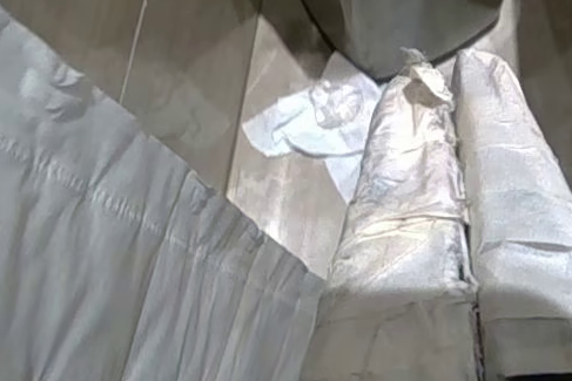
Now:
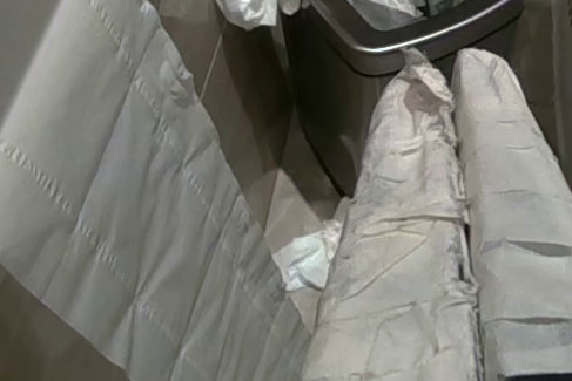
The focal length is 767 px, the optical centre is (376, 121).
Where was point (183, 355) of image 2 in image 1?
out of view
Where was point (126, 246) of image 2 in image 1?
out of view
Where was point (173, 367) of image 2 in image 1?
out of view
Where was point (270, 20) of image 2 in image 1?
out of view
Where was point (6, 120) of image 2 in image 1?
out of view
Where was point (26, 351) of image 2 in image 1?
out of view
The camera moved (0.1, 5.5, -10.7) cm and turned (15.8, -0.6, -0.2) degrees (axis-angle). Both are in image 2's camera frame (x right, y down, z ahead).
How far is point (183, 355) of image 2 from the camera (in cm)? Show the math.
In image 1: out of view, so can't triangulate
Depth ≈ 32.0 cm
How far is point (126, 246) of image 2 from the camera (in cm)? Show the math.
In image 1: out of view, so can't triangulate
Depth ≈ 25.5 cm
